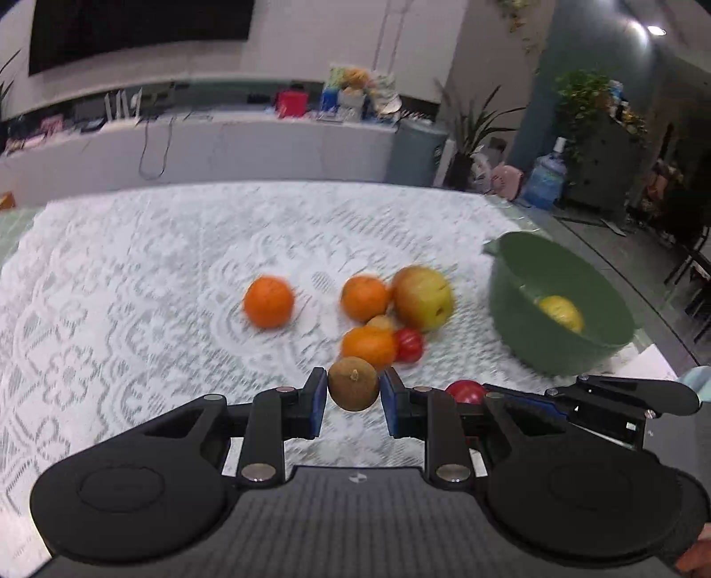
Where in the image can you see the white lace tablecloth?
(125, 285)

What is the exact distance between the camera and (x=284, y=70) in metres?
1.404

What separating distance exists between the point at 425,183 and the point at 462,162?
1.670 feet

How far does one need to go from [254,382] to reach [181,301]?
122 millimetres

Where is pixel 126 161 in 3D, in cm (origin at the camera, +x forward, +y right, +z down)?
(117.3, -107.2, -62.9)

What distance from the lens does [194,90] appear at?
1.318 metres

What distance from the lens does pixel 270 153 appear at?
144.6 cm

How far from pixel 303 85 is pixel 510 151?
1.639 m

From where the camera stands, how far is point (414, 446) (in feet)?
0.759

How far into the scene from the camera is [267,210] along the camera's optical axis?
0.462 meters

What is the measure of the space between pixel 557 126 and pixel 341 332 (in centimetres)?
286.3

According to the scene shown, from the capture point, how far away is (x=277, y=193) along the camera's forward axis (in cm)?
51.2

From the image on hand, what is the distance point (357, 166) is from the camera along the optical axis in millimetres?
1647

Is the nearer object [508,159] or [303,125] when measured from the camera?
[303,125]

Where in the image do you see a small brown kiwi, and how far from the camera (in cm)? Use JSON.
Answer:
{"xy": [353, 389], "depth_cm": 14.1}

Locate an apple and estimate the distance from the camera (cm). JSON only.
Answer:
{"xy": [422, 298], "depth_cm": 29.4}

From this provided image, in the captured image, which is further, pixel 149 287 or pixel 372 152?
pixel 372 152

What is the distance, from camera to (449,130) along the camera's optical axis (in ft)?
6.170

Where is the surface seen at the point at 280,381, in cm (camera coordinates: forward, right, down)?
(25.3, -6.1, 6.7)
